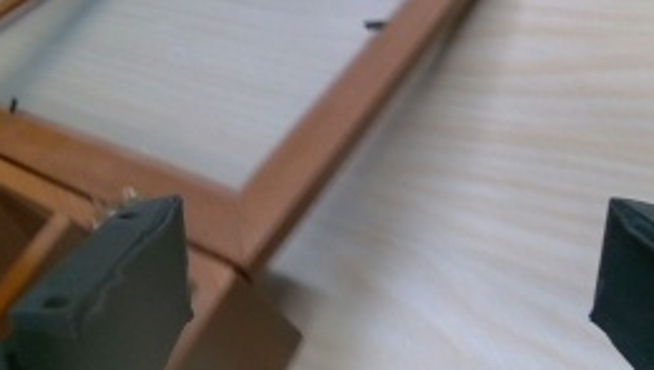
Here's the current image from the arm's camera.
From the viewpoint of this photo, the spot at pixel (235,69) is 0.267 metres away.
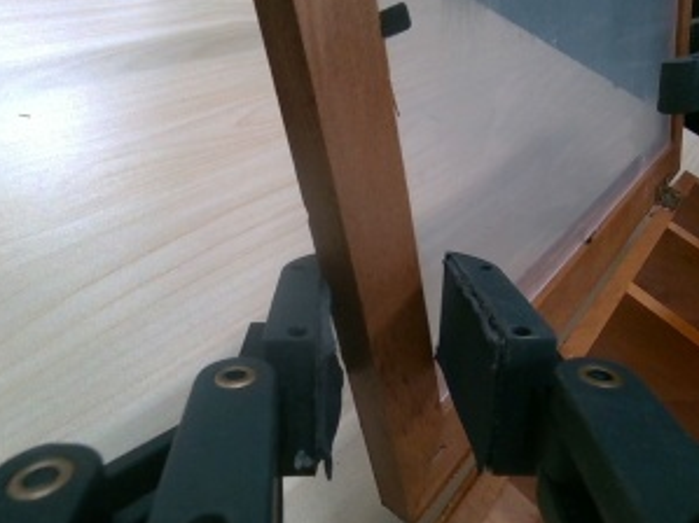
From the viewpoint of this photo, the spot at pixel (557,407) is 0.067 metres away.
